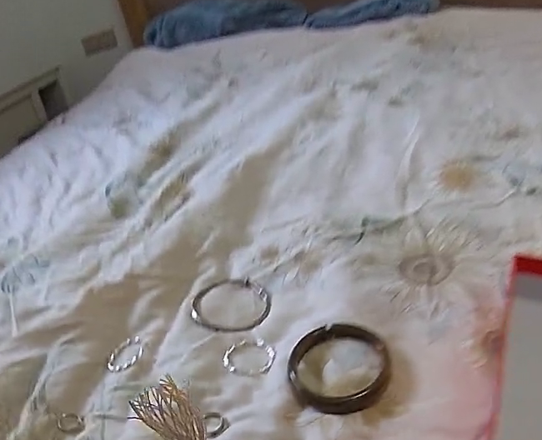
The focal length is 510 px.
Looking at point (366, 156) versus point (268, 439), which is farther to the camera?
point (366, 156)

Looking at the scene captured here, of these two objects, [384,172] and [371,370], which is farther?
[384,172]

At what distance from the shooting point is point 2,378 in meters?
0.381

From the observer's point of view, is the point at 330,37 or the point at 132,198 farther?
the point at 330,37

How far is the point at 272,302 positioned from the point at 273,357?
0.069 meters

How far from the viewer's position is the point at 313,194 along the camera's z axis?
60.8cm

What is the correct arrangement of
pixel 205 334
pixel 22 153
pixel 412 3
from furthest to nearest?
1. pixel 412 3
2. pixel 22 153
3. pixel 205 334

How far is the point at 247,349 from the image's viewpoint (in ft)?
1.315

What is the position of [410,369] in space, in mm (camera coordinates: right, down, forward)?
(100, 100, 342)

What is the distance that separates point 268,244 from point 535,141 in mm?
432

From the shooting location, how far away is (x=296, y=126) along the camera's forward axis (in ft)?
2.692

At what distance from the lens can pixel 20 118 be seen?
197.5cm

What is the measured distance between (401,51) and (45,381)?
1.093 m

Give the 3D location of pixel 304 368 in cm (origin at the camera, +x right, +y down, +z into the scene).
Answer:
(2.5, 10.5, 35.8)

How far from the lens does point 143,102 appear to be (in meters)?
1.321

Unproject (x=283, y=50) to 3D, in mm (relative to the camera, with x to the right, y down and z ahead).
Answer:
(47, -471, 1371)

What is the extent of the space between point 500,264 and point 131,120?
3.058 ft

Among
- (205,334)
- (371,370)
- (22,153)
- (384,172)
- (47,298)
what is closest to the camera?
(371,370)

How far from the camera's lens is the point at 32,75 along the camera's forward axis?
6.679ft

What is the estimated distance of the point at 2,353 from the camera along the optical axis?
1.356 feet

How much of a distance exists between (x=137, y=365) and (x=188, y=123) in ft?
2.173

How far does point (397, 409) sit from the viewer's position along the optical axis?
0.316 m

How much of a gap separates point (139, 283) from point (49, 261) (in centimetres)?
16.2
